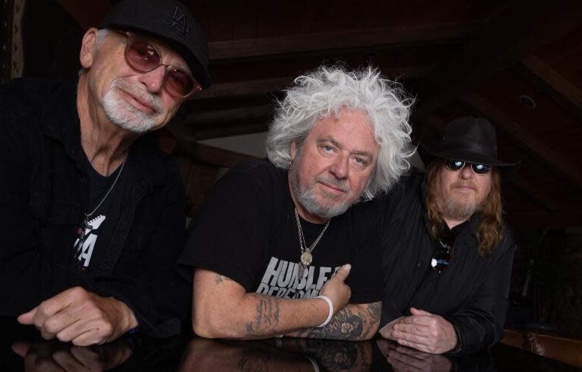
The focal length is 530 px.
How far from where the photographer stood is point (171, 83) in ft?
5.60

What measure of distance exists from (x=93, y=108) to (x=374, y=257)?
3.79 ft

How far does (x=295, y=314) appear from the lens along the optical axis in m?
1.70

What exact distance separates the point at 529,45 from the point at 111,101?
4245 mm

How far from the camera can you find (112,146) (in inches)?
70.0

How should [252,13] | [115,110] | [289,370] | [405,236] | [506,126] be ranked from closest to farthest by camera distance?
1. [289,370]
2. [115,110]
3. [405,236]
4. [252,13]
5. [506,126]

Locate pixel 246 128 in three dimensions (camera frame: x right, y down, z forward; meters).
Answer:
(-0.77, -1.01, 9.31)

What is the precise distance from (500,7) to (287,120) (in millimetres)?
3830

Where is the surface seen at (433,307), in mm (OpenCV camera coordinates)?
(683, 583, 2565)

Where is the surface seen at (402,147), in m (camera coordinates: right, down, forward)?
(0.46, -0.16, 2.19)

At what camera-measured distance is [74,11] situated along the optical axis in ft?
9.36

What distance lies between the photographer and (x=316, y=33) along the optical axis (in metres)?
4.95

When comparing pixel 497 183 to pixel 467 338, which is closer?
pixel 467 338

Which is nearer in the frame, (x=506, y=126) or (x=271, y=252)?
(x=271, y=252)

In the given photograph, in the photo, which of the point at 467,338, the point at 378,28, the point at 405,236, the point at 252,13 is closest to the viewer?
the point at 467,338

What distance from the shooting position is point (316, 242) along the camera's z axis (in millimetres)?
1961

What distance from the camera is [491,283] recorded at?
2548 mm

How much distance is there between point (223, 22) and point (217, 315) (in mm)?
3236

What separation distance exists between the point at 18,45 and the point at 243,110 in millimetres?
5501

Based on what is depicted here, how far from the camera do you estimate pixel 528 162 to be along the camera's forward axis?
7646mm

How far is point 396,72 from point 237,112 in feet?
7.50

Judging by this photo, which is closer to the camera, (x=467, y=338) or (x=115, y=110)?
(x=115, y=110)

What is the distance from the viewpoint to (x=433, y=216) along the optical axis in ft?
8.47
